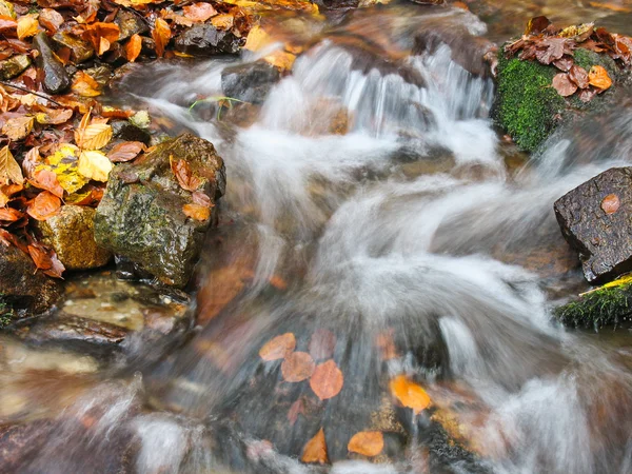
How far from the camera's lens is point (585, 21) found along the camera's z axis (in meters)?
5.77

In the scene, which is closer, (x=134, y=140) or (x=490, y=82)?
(x=134, y=140)

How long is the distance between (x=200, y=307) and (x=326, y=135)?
256 centimetres

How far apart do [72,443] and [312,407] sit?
1.31m

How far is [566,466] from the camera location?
8.52 feet

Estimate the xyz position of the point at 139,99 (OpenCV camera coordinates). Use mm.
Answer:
(-1839, -1433, 5199)

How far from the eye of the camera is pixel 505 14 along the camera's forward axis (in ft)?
20.4

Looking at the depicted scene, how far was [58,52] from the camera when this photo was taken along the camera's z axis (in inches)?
205

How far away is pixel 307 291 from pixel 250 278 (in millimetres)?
440

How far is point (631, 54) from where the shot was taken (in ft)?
15.7

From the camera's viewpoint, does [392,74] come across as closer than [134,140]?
No

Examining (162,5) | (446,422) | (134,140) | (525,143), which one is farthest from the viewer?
(162,5)

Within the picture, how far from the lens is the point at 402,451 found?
2686 mm

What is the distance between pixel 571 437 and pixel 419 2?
19.0ft

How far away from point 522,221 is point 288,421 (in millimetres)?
2531

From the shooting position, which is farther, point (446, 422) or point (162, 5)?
point (162, 5)

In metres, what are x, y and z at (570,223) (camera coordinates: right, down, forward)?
(1.78, -0.09, 3.49)

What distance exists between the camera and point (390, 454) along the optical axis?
268 cm

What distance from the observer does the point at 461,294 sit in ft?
11.9

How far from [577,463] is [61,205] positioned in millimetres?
3580

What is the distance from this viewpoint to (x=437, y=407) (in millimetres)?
2824

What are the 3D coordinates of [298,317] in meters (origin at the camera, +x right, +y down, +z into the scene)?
(-0.12, 0.55, 3.43)

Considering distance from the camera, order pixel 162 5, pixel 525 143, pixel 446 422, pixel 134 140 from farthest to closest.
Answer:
pixel 162 5, pixel 525 143, pixel 134 140, pixel 446 422
